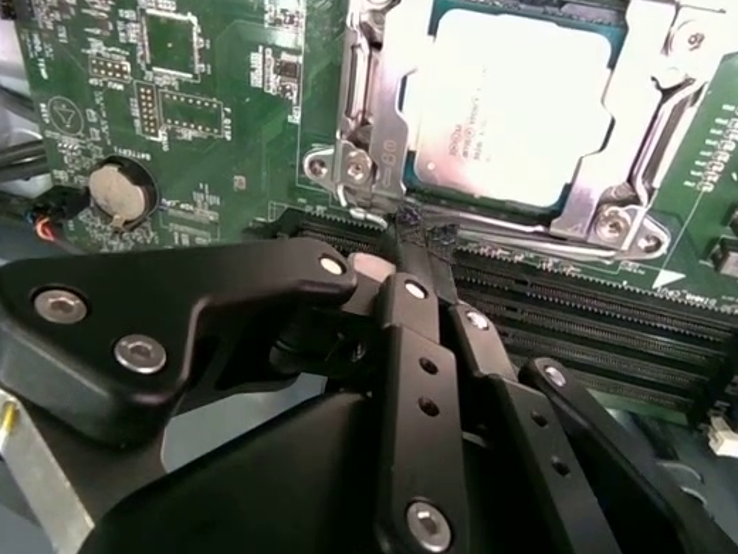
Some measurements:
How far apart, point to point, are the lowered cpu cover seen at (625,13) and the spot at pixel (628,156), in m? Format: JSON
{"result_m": 0.033}
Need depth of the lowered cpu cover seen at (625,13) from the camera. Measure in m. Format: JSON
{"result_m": 0.121}
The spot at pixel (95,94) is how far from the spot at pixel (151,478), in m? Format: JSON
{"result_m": 0.142}
